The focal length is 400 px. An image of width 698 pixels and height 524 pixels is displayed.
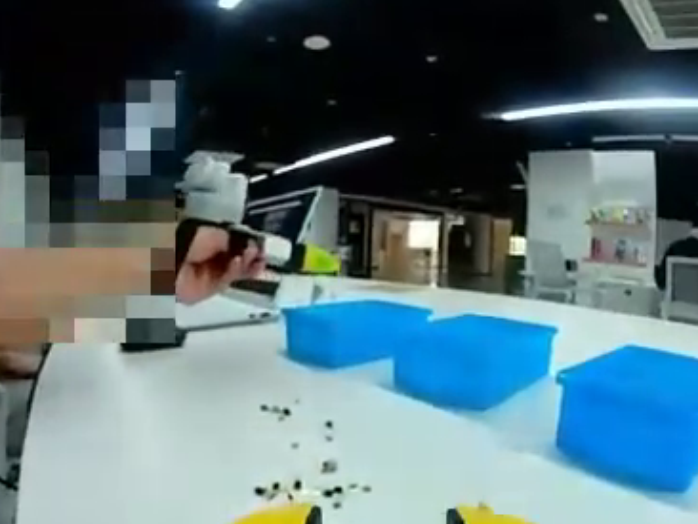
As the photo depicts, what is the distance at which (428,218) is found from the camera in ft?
14.741

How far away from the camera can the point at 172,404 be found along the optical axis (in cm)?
31.2

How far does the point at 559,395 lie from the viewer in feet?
1.107

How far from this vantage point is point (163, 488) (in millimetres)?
185

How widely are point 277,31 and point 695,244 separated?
131.94 inches

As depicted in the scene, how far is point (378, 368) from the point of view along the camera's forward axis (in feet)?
1.426

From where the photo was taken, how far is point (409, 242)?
14.879 feet

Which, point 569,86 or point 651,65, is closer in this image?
point 651,65

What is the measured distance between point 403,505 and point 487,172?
4.598 m

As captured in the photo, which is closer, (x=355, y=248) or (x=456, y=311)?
(x=456, y=311)

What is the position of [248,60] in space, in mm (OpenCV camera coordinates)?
(-932, -1871, 3284)

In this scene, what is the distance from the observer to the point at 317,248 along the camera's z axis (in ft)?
1.497

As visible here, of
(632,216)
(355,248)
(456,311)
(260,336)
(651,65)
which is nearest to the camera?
(260,336)

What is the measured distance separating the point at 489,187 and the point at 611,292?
2.107 m

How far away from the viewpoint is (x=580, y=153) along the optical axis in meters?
3.834

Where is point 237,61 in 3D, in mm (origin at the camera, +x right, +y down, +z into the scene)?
(-1044, -1872, 3298)

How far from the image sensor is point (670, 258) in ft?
6.350

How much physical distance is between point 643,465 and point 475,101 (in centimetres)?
424.1

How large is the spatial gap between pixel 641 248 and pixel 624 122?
60.20 inches

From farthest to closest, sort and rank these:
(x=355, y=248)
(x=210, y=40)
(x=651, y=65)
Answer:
(x=355, y=248) > (x=210, y=40) > (x=651, y=65)

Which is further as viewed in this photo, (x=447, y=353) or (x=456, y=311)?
(x=456, y=311)

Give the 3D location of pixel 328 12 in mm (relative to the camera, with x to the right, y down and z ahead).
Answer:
(-183, -1856, 2556)

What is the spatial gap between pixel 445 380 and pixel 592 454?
0.149m
